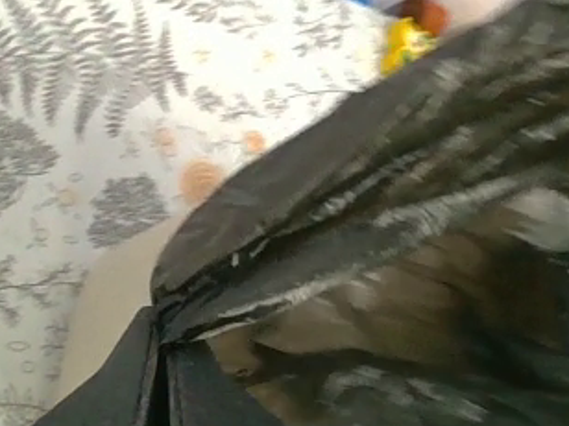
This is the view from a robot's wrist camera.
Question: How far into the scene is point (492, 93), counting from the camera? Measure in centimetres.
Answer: 15.2 centimetres

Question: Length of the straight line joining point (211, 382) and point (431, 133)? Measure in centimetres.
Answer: 6.6 centimetres

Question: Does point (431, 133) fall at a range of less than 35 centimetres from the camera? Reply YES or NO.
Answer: YES

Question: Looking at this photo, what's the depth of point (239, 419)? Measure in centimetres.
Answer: 9.0 centimetres

